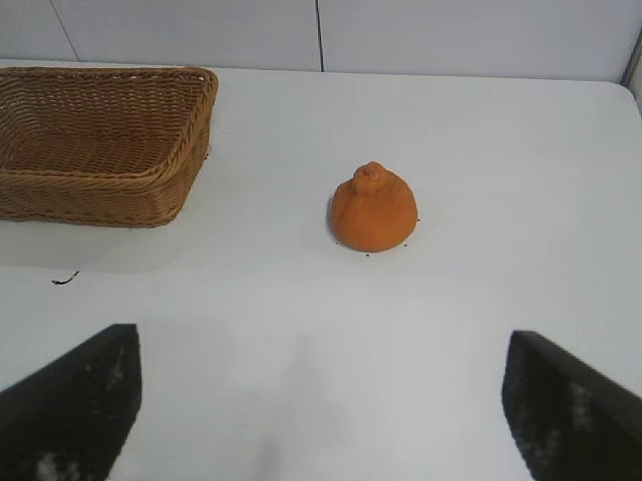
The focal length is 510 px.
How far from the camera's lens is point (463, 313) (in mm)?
419

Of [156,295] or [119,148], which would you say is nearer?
[156,295]

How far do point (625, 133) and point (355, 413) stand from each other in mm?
463

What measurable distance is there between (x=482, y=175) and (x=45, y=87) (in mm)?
485

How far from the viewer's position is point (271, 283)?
0.446 metres

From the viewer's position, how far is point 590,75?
663 millimetres

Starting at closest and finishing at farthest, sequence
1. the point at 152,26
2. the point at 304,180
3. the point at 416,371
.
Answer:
the point at 416,371 < the point at 304,180 < the point at 152,26

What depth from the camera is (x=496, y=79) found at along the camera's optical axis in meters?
0.691

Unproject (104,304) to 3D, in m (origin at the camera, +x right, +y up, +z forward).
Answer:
(-0.184, -0.063, 0.435)

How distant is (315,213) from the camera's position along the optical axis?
50.9 centimetres

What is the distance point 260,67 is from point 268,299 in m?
0.411

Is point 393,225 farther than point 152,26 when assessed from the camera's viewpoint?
No

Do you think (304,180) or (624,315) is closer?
(624,315)

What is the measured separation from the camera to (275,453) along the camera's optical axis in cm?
34.2

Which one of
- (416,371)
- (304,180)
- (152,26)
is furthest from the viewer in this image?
(152,26)

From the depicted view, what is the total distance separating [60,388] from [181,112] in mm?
521

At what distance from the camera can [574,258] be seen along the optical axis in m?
0.459

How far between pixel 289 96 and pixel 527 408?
609mm

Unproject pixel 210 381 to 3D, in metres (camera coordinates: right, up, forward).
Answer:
(-0.084, -0.112, 0.381)

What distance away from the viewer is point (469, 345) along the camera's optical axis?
1.307 ft

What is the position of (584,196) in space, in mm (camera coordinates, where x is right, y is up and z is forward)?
(259, 32, 517)

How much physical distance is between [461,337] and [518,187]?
0.661 ft

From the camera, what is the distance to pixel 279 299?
434 mm
